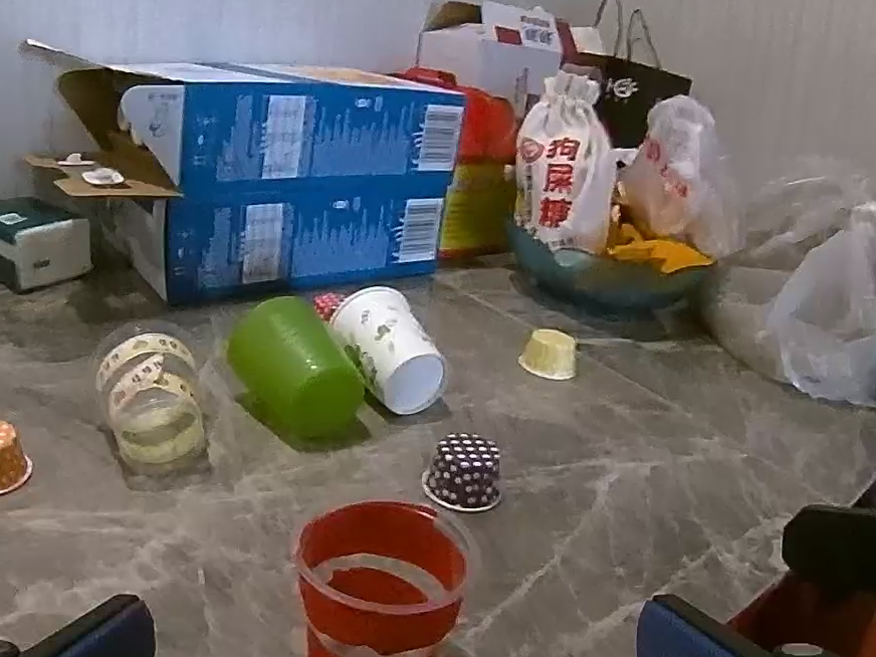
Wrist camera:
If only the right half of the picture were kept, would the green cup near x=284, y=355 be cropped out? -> yes
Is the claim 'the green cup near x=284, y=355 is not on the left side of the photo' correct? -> no
